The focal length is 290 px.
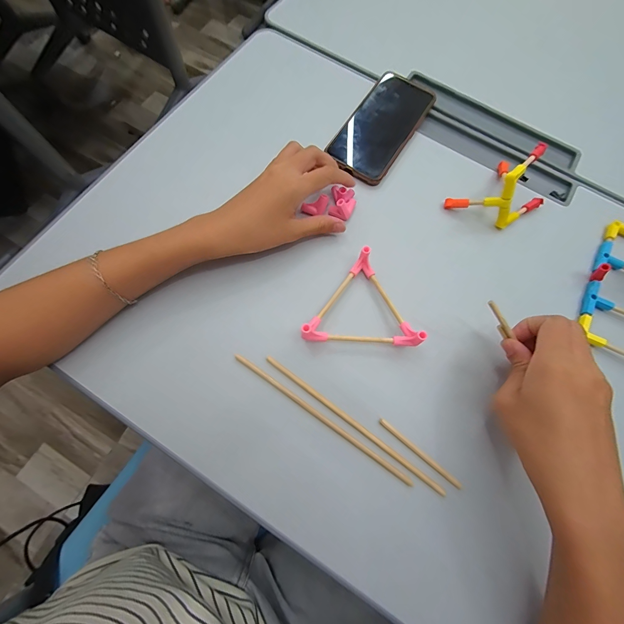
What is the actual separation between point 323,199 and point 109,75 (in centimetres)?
168.9

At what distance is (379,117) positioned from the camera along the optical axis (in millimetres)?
348

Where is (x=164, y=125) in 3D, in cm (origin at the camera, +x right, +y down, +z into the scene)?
(-18.0, -22.6, 34.8)

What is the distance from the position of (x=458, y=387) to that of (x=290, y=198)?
9.33 inches

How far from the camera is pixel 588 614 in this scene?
0.583ft

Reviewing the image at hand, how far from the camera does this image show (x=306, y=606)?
34.5 cm

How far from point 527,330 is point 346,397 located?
16.5 centimetres

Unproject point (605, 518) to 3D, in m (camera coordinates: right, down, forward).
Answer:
(0.181, 0.128, 0.177)

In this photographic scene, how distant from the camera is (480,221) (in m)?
0.33

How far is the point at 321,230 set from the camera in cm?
29.7

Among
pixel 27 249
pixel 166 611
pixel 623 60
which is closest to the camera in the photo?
pixel 166 611

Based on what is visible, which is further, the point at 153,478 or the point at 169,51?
the point at 169,51

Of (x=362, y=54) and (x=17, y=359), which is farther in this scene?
(x=362, y=54)

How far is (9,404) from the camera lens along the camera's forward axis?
0.78 meters

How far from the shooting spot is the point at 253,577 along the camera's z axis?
368 mm

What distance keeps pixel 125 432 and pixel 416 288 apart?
89.5 cm

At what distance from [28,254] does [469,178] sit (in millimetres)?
498

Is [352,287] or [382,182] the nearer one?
[352,287]

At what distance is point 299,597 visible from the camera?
0.35m

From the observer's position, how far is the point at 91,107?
1.29m

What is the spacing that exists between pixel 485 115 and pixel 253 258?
0.37m

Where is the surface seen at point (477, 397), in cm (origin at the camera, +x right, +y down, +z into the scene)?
(15.7, 8.1, 27.1)

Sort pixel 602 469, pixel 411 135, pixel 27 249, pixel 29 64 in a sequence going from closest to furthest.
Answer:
1. pixel 602 469
2. pixel 27 249
3. pixel 411 135
4. pixel 29 64
